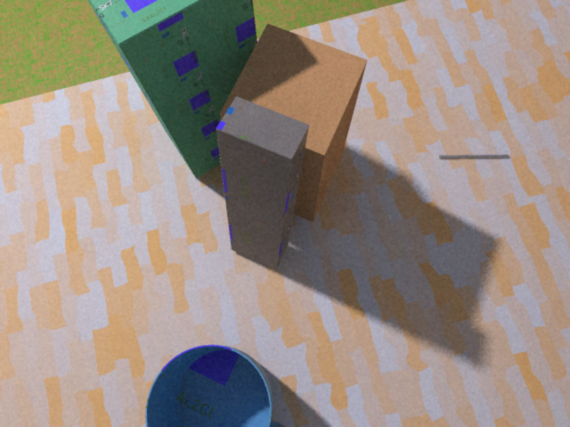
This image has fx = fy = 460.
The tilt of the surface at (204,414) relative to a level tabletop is 0 deg.
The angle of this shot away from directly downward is 16 deg.
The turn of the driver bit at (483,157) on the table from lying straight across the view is 0 deg.
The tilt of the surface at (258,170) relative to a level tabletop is 79 deg.
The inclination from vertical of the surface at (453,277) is 90 deg.
